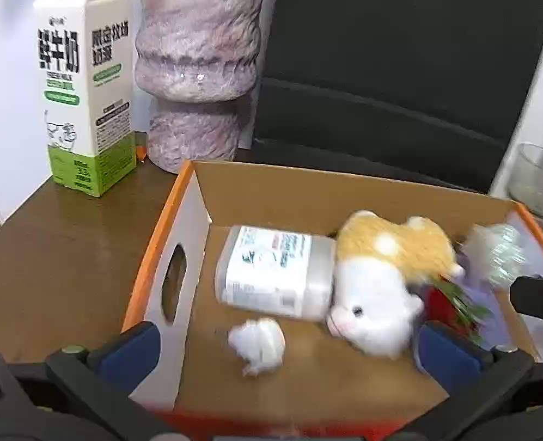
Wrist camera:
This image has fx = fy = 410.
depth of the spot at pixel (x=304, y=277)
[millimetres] 281mm
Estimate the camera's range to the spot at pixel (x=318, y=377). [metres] 0.263m
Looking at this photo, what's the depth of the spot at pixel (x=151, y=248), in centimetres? 24.9cm
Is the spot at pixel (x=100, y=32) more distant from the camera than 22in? nope
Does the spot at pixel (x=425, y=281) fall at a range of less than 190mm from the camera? nope
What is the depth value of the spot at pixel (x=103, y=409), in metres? 0.068m
